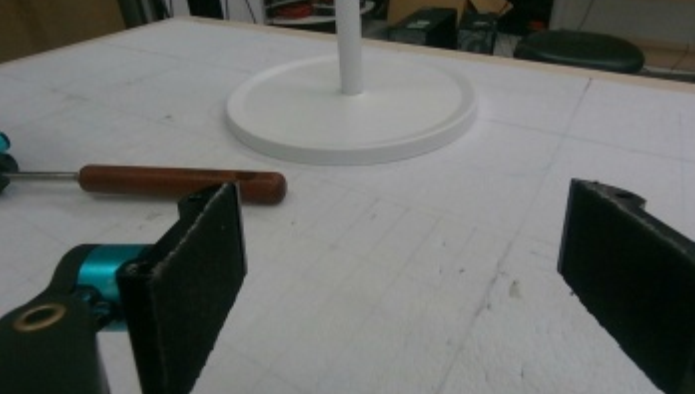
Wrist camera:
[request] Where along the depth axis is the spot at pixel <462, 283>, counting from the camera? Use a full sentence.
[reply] The range from the camera to the spot at pixel <462, 283> is 20.1cm.
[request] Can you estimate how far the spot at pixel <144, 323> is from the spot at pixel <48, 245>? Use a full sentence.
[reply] Measured point to point, the spot at pixel <48, 245> and the spot at pixel <144, 323> are 22.2cm apart.
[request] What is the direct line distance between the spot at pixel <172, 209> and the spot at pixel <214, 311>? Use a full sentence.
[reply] A straight line from the spot at pixel <172, 209> to the spot at pixel <214, 311> would be 19.5cm long.
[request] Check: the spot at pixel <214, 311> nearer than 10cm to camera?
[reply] Yep.
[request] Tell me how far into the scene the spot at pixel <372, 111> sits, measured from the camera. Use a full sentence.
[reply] In this image, the depth of the spot at pixel <372, 111> is roughly 33.4cm.
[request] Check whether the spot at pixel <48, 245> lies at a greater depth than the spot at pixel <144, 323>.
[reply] Yep.
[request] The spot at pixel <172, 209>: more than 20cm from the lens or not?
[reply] Yep.
